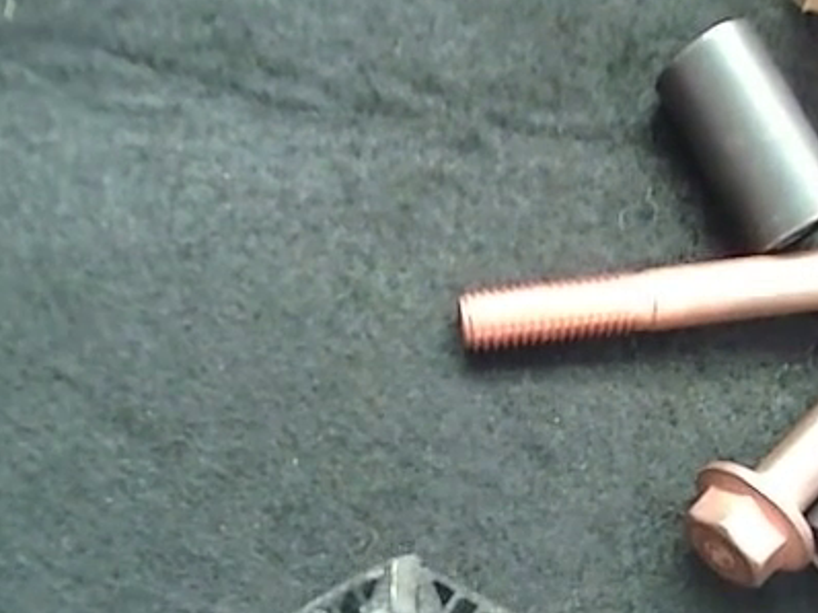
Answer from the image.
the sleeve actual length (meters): 0.036
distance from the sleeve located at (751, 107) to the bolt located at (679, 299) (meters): 0.032
